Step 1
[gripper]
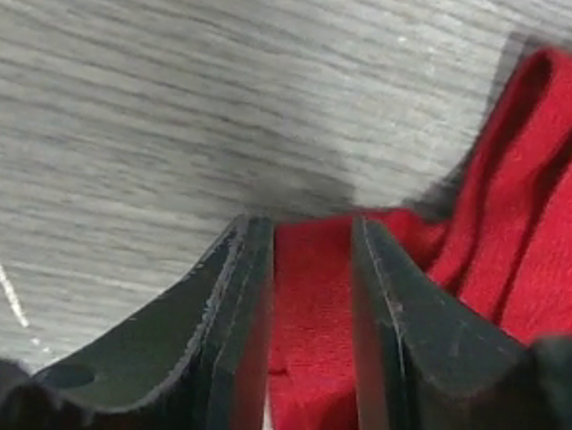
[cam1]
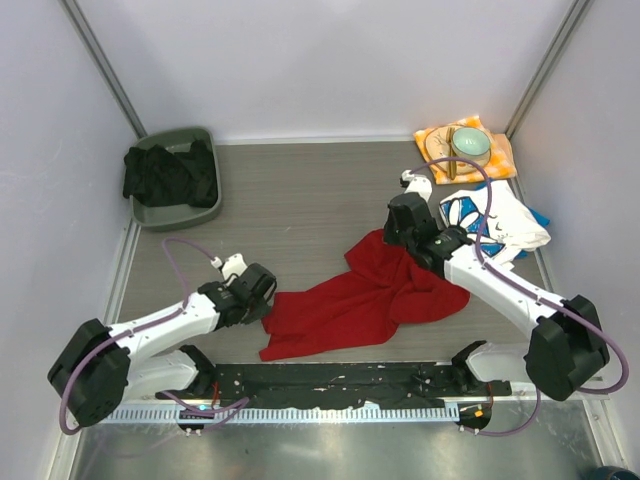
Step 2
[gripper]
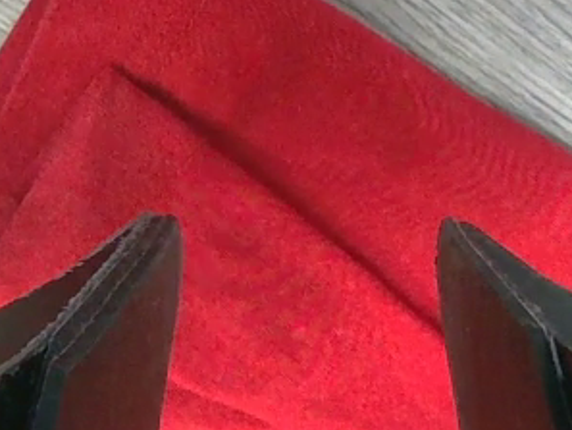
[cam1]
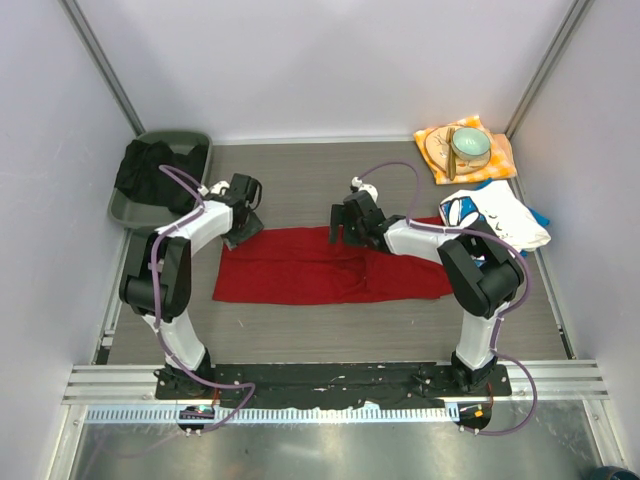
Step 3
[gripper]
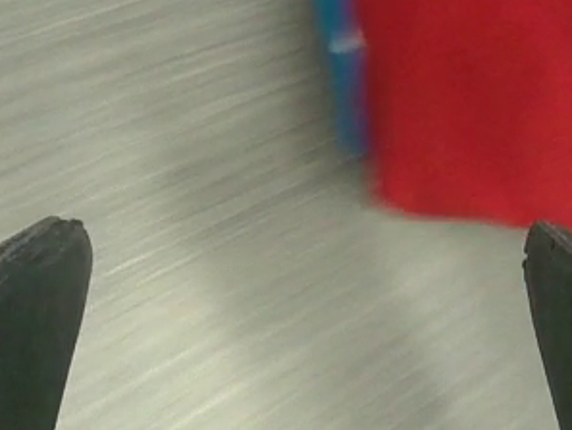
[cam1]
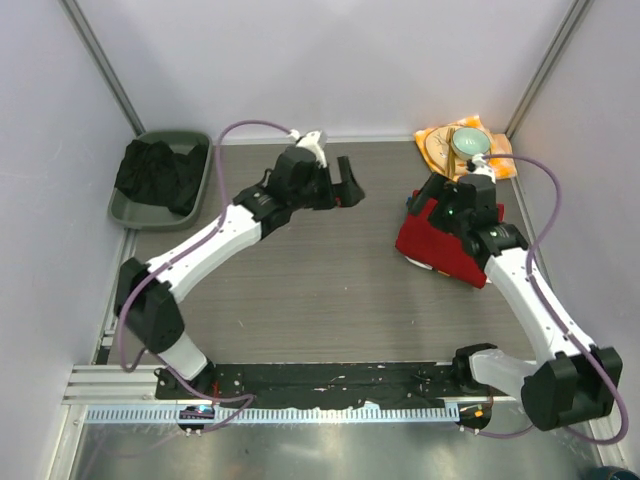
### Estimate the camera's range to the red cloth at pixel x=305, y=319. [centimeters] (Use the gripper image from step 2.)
18.9

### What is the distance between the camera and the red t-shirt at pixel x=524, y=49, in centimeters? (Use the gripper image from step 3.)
38.7

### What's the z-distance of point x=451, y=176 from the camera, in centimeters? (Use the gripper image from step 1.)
15.5

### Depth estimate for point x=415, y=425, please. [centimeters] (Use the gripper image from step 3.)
45.4

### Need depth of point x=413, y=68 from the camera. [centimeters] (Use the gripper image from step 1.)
14.2

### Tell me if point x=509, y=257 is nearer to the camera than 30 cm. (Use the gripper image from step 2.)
yes

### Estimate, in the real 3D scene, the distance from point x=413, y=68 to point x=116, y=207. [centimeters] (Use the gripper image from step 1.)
6.2

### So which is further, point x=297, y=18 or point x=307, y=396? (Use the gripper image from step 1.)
point x=307, y=396

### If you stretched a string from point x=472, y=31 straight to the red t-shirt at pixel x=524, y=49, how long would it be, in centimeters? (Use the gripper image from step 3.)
4.4

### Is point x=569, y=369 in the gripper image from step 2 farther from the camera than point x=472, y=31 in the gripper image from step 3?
no

